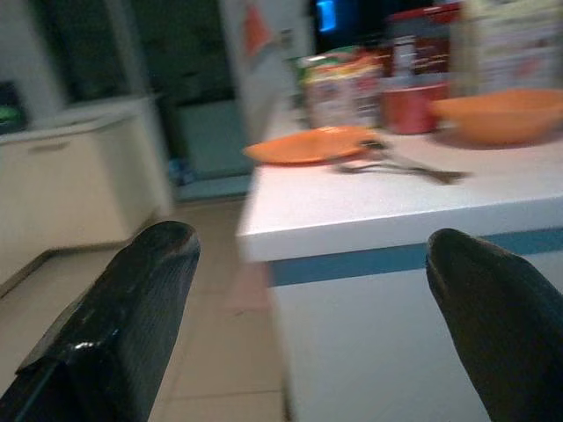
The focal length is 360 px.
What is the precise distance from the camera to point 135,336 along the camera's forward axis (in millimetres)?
63

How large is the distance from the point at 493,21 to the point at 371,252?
1.514 ft

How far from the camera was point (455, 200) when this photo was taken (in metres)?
0.352

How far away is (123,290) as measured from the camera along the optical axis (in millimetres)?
65

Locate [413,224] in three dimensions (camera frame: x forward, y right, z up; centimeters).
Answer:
(33.8, 12.2, -1.2)

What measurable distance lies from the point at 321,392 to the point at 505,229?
0.289m

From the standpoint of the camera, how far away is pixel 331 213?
36.4cm

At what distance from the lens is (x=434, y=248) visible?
0.097 m

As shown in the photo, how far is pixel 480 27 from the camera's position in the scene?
0.567 meters

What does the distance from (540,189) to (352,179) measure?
19.4 centimetres

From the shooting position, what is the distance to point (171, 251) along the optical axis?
0.265 feet

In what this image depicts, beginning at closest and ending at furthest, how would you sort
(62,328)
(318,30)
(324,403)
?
(62,328) → (324,403) → (318,30)

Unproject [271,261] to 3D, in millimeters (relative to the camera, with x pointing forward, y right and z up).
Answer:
(367, -14, -51)

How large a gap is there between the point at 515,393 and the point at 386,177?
1.283ft

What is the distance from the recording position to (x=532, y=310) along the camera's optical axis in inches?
2.47

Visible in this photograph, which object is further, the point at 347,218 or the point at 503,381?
the point at 347,218

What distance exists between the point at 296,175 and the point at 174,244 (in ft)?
1.377

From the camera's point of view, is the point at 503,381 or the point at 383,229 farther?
the point at 383,229

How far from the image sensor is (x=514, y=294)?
0.067 metres

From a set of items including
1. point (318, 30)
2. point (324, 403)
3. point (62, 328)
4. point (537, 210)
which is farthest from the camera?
point (318, 30)

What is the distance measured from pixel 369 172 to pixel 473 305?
15.65 inches

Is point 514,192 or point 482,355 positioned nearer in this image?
point 482,355

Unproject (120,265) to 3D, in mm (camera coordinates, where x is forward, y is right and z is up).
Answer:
(73, -34, -11)
